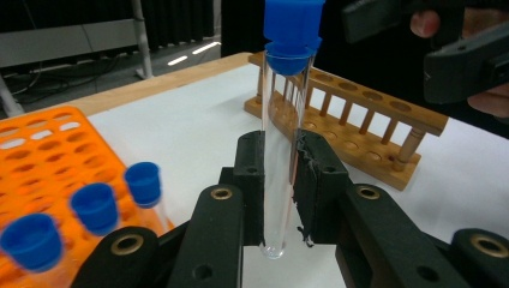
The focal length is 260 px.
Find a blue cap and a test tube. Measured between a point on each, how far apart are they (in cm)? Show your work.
Blue cap: at (30, 240), depth ≈ 9.2 cm
Test tube: at (142, 173), depth ≈ 12.7 cm
Gap across the image ≈ 3.2 cm
Depth gap = 12.7 − 9.2 = 3.5 cm
Straight-line distance = √(gap across the image² + depth gap²) = √(3.2² + 3.5²) = 4.7 cm
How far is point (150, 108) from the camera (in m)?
0.383
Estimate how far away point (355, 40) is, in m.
0.197
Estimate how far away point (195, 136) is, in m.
0.341
